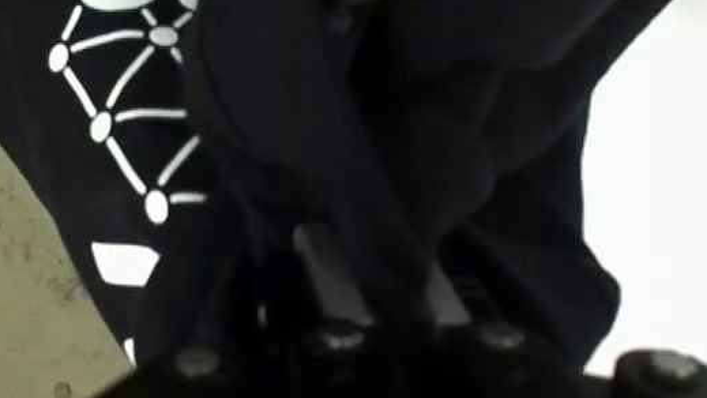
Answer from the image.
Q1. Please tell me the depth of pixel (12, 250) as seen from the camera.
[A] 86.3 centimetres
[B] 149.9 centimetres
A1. B

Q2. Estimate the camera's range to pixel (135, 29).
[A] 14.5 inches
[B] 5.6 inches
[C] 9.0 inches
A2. C

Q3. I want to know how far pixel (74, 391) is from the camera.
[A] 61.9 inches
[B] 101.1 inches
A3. A

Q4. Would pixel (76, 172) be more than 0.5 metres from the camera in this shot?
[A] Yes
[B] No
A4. B

